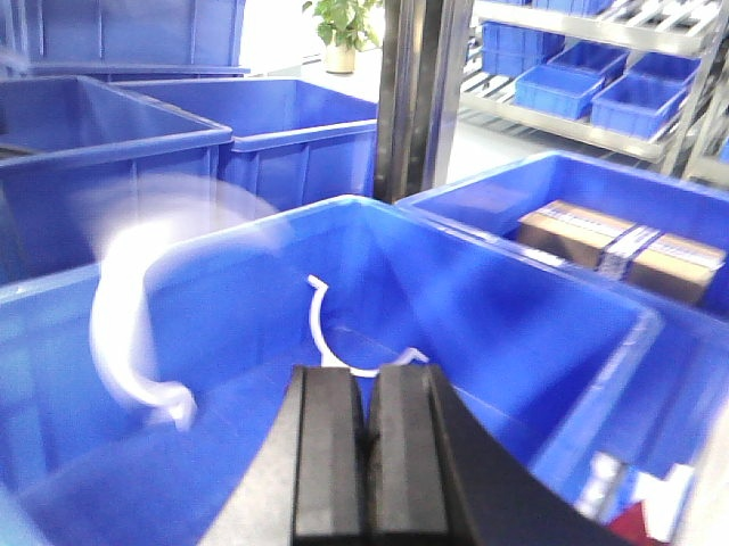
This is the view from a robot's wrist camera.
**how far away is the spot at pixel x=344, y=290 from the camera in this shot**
0.619 m

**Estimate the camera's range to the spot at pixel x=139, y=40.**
1.064 m

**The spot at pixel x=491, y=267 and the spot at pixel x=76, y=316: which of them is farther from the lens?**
the spot at pixel x=491, y=267

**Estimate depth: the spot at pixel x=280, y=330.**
0.573 m

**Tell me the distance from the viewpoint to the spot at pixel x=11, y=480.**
0.399 m

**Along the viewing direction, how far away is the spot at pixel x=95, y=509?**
0.410 m

